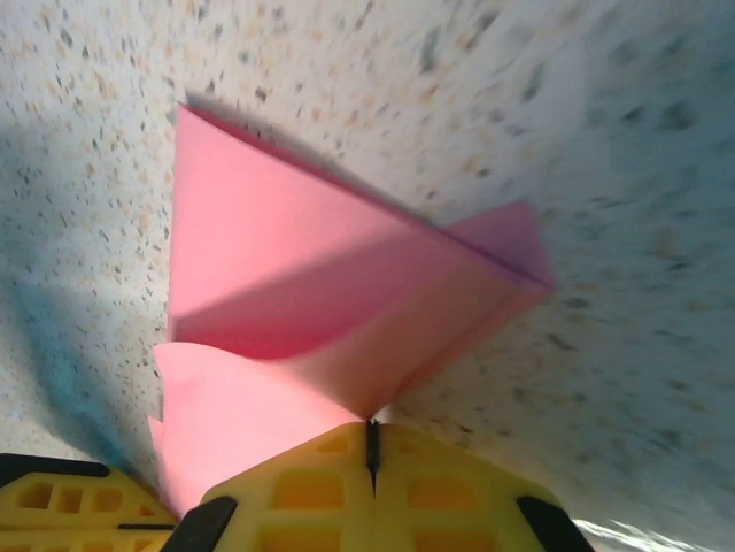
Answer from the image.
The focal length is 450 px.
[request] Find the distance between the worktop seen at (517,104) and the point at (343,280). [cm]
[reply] My estimate is 4.3 centimeters.
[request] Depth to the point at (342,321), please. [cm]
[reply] Depth: 9.0 centimeters.
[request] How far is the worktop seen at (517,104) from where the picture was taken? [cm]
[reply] Looks like 6.3 centimeters.
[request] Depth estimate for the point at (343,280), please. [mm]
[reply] 87 millimeters, roughly.
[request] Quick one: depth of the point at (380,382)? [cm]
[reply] It's roughly 9.1 centimeters from the lens.
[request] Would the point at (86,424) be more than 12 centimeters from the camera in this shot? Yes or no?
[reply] yes
